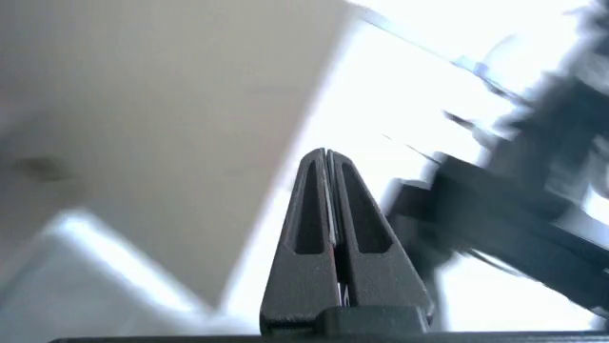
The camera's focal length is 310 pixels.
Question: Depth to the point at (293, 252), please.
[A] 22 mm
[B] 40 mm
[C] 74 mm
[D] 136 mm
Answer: [C] 74 mm

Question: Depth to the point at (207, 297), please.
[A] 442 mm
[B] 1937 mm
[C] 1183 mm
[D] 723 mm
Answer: [D] 723 mm

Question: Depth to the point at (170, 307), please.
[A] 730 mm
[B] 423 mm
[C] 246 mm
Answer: [A] 730 mm

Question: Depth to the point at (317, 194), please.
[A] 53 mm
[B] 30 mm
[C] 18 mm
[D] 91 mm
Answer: [D] 91 mm

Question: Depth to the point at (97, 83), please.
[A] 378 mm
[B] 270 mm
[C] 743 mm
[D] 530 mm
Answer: [D] 530 mm

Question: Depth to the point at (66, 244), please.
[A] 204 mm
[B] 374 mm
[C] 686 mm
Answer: [C] 686 mm

